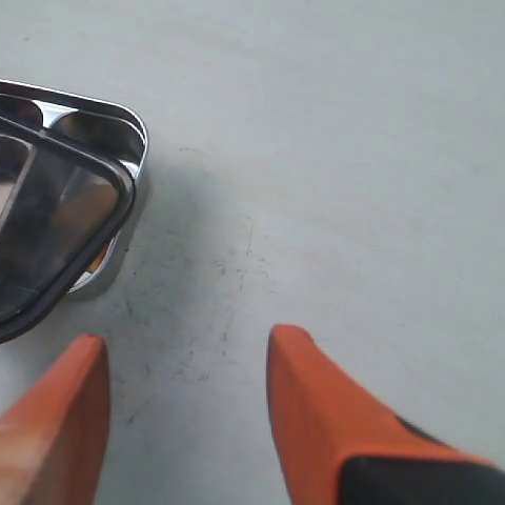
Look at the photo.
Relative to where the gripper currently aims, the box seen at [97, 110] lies 2.4 inches left and 0.9 inches up.
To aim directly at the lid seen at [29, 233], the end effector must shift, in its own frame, down.
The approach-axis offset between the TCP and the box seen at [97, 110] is 11.1 inches.
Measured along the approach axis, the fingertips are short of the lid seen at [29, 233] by 8.3 inches.
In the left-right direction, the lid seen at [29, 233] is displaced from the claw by 3.8 inches left.
